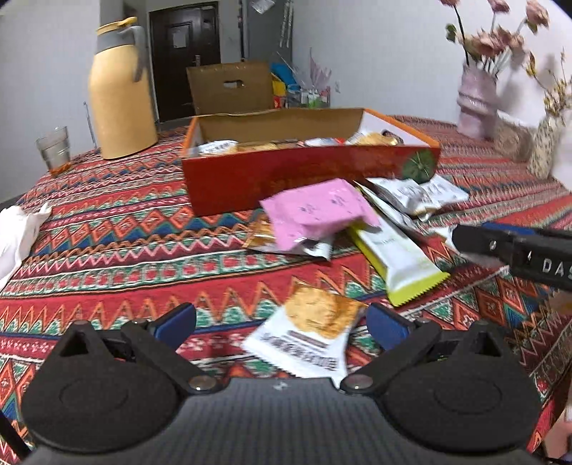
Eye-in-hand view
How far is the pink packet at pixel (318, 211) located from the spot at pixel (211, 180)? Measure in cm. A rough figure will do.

11

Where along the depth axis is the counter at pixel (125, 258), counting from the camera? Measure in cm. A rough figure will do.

23

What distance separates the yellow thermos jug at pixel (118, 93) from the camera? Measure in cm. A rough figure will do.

40

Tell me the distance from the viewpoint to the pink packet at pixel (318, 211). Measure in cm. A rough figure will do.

23

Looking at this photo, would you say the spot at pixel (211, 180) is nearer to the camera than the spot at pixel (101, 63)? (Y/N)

Y.

